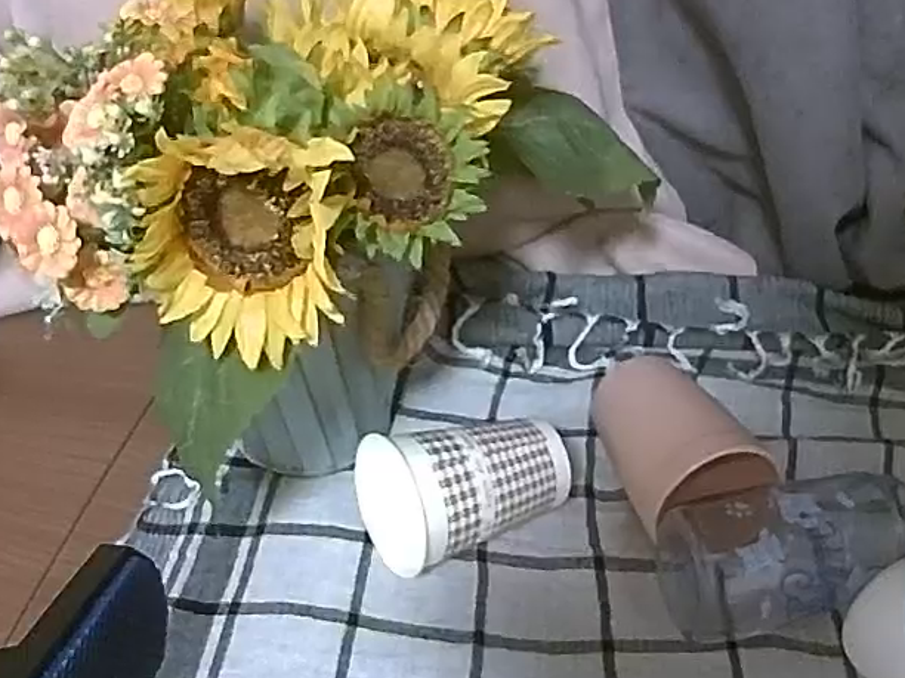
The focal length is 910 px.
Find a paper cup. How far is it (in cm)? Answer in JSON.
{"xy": [438, 494], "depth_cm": 41.3}
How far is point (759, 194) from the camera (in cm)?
61.7
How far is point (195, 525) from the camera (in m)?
0.46
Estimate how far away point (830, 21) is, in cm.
47.0
